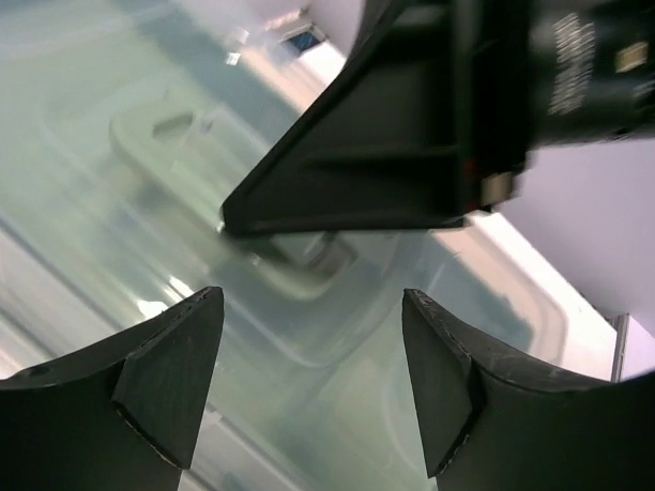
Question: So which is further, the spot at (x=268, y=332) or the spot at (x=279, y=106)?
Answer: the spot at (x=279, y=106)

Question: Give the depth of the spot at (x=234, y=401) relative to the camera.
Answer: 15.9 centimetres

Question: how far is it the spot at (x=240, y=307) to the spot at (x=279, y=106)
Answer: 11.7 centimetres

